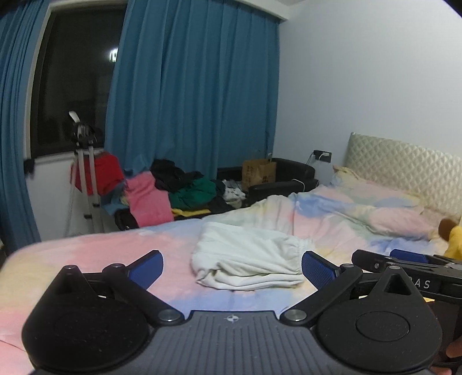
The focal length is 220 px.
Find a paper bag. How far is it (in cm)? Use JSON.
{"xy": [258, 172], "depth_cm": 200.2}
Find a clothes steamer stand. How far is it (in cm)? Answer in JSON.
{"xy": [93, 179], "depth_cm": 131.9}
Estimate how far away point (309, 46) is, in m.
1.697
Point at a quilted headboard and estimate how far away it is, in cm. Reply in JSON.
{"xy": [404, 170], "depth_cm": 112.7}
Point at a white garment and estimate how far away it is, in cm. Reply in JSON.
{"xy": [248, 257], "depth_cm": 63.3}
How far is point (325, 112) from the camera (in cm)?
175.8
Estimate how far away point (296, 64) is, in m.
1.917
